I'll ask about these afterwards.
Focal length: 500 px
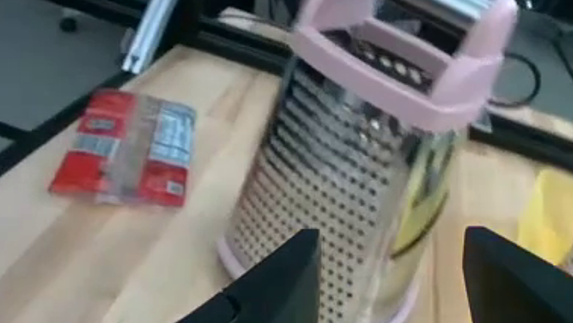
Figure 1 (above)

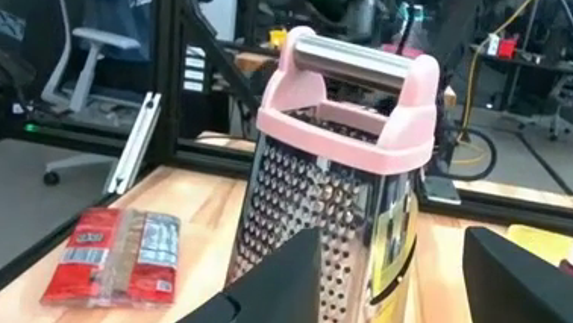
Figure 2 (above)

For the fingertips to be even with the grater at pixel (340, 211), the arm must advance 18.8 centimetres.
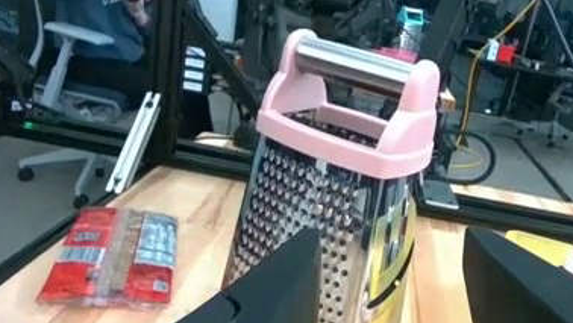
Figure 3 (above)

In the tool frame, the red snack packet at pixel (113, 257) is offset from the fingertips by 24.3 centimetres to the left, 18.6 centimetres down and 31.4 centimetres forward.
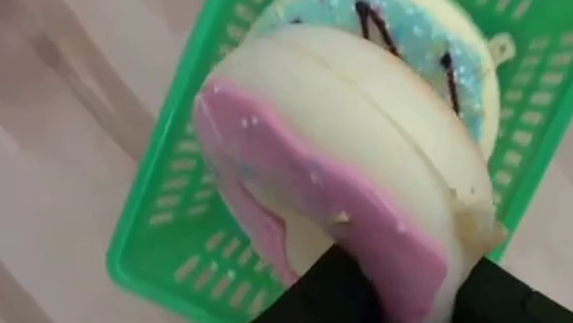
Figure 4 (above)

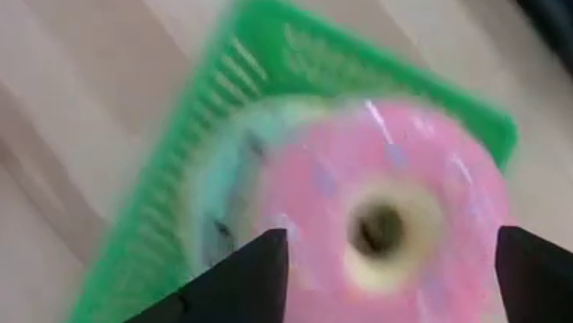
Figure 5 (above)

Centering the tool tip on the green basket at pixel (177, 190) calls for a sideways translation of 7.2 centimetres to the left.
